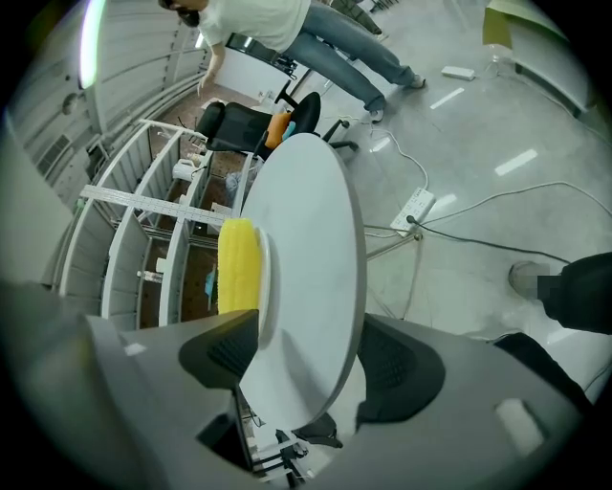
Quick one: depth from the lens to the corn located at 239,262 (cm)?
Looks like 13.8cm.

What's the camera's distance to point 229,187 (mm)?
The depth is 1295mm.

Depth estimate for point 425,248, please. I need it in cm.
51.3cm or so.

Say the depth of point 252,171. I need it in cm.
Depth: 150.6cm.

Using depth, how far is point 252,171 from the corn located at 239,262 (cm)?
Around 170.2cm.

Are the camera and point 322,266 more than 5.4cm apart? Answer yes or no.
Yes

